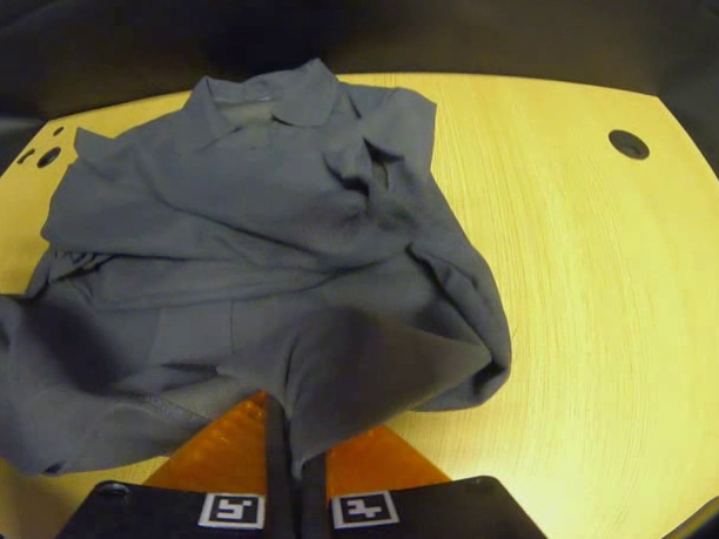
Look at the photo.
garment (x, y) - [259, 271]
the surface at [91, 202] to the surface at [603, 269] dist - 480 millimeters
